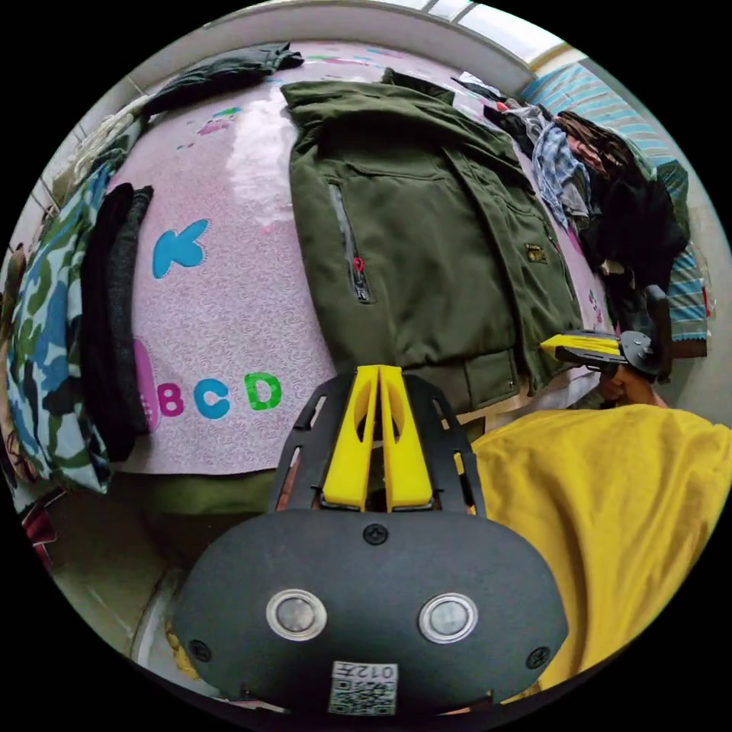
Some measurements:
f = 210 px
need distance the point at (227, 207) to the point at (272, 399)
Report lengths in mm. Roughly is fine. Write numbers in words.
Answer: two hundred fifty-one millimetres
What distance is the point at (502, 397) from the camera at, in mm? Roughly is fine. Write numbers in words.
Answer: two hundred forty-eight millimetres
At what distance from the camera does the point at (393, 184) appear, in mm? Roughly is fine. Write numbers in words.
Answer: two hundred seventeen millimetres
